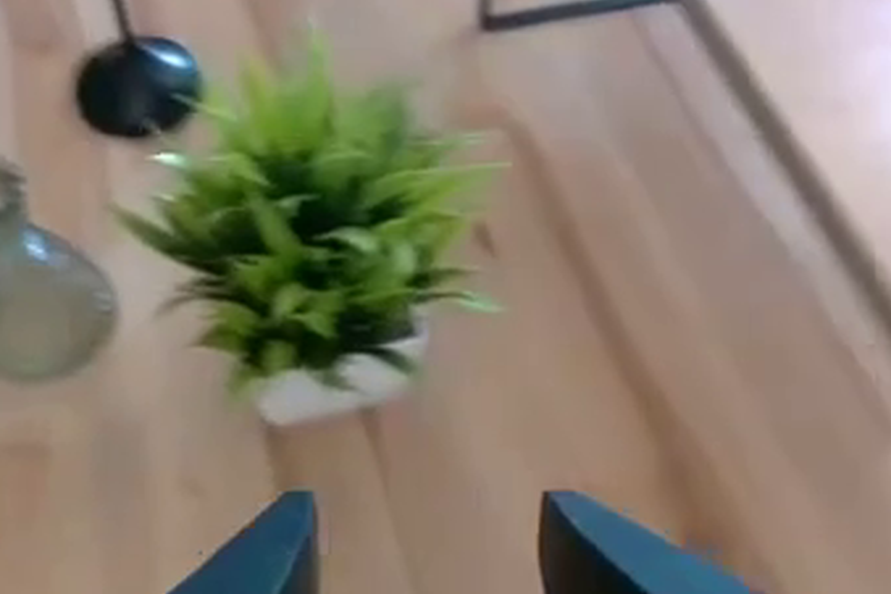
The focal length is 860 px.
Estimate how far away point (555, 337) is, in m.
0.400
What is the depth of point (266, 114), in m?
0.254
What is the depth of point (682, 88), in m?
0.478
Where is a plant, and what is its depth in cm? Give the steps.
Position in the image: (314, 214)
Edge pixels: (218, 97), (408, 332)
Apparent span = sqrt((408 - 218)^2 + (332 - 97)^2) = 302 px
Actual span: about 9.9 cm
Distance = focal length * actual span / apparent span = 860 * 9.9 / 302 = 28.2 cm
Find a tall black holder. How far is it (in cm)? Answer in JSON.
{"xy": [140, 77], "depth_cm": 44.2}
